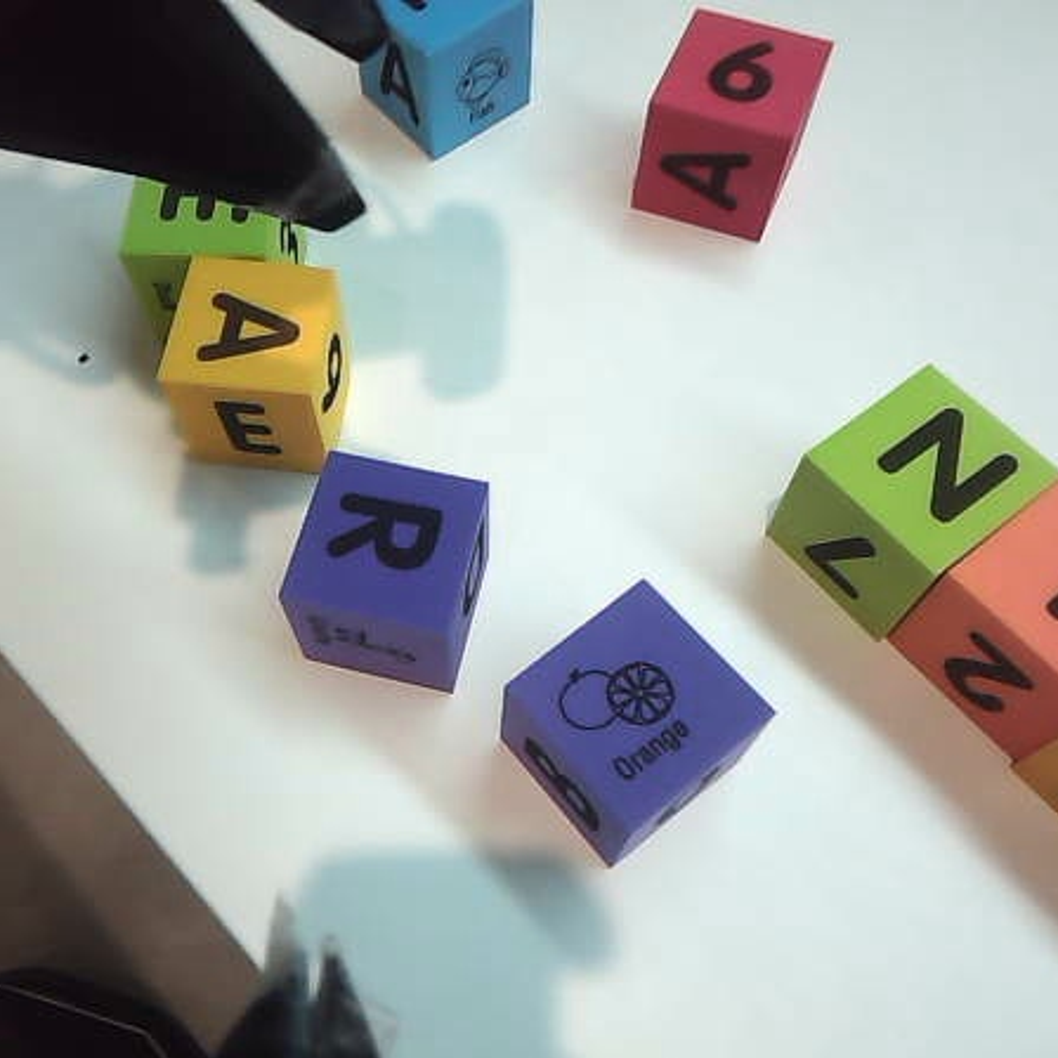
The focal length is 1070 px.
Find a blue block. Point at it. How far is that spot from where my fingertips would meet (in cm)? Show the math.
Where the fingertips would meet: pixel (310, 981), depth ~ 9.6 cm
Blue block: pixel (456, 67), depth ~ 40.8 cm
Forward = object depth - fingertip depth = 40.8 - 9.6 = 31.2 cm
Right of the fingertips ~ 2.6 cm
Down from the fingertips ~ -22.5 cm
Straight-line distance = sqrt(forward**2 + right**2 + down**2) = sqrt(31.2**2 + 2.6**2 + (-22.5)**2) = 38.6 cm
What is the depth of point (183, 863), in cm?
33.0
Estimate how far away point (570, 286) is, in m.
0.410
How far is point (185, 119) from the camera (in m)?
0.189
